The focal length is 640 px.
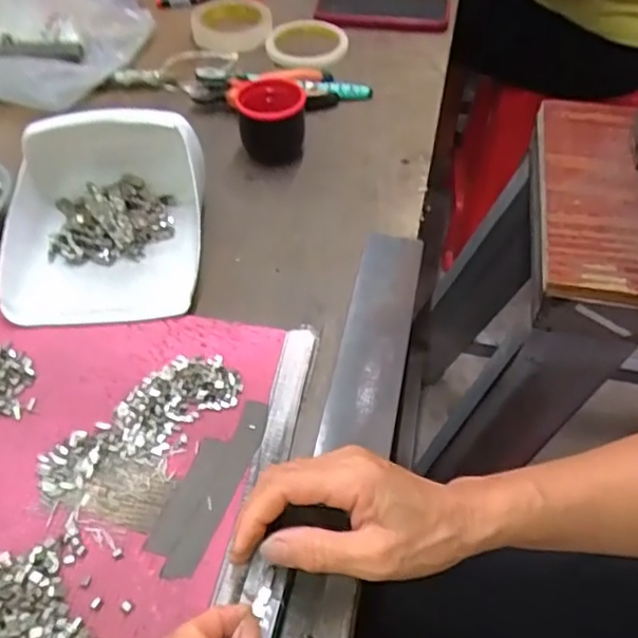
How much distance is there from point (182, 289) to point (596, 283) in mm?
359

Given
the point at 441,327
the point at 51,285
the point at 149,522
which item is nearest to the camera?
the point at 149,522

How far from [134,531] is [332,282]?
239mm

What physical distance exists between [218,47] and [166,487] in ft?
1.868

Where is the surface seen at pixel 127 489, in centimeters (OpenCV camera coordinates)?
(-11.9, 10.6, 39.7)

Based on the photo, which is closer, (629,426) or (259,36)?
(259,36)

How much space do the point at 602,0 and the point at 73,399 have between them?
0.992m

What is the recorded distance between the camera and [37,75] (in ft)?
2.128

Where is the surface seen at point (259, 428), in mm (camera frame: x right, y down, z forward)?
(-40, 73, 426)

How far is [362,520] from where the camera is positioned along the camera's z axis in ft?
1.095

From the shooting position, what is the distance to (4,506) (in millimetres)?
391

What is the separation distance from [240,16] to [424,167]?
0.371 m

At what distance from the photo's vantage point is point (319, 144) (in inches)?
24.94

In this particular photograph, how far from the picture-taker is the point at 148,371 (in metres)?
0.457

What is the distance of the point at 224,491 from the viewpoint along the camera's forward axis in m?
0.398

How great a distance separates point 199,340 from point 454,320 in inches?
26.92

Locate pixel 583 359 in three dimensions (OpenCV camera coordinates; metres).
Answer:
(0.259, 0.040, 0.623)

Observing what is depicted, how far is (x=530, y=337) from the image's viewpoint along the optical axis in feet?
2.040

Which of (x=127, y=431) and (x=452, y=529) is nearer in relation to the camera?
(x=452, y=529)

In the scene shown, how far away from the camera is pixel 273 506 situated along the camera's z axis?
336mm

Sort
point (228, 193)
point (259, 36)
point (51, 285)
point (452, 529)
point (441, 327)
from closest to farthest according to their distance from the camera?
point (452, 529), point (51, 285), point (228, 193), point (259, 36), point (441, 327)

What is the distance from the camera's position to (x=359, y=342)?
47.3cm

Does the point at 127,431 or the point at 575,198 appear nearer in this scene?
the point at 127,431
